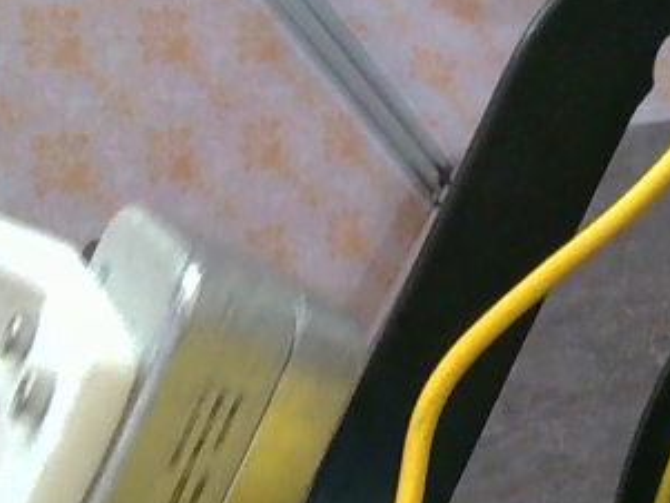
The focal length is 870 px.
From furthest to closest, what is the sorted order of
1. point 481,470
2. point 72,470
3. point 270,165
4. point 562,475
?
point 270,165 → point 481,470 → point 562,475 → point 72,470

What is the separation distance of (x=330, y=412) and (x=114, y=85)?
645 millimetres

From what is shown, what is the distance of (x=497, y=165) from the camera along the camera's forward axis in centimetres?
13.5

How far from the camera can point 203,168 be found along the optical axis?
2.469 feet

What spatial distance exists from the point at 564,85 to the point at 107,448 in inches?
3.50

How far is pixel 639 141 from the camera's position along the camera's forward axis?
713 millimetres

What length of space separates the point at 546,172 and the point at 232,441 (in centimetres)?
7.3

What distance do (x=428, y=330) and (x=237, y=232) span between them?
0.64 meters

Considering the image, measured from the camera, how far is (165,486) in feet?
0.30

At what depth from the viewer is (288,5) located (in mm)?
795

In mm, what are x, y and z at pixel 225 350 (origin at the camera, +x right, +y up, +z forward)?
(-11, -10, 91)

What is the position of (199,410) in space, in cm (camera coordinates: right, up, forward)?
(-1.4, -1.7, 9.1)

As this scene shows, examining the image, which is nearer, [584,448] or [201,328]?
[201,328]

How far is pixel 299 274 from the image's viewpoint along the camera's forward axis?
2.679ft

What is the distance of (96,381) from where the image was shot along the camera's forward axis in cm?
8.7

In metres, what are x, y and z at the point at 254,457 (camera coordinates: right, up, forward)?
(-0.009, -0.023, 0.095)

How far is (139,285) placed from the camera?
0.330ft

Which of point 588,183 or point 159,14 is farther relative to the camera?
point 159,14

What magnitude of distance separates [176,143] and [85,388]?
0.67 m

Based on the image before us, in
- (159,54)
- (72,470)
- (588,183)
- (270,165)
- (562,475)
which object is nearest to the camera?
(72,470)

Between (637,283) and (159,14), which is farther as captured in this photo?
(159,14)

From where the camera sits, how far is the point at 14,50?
2.142 ft

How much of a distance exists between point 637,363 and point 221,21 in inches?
17.80
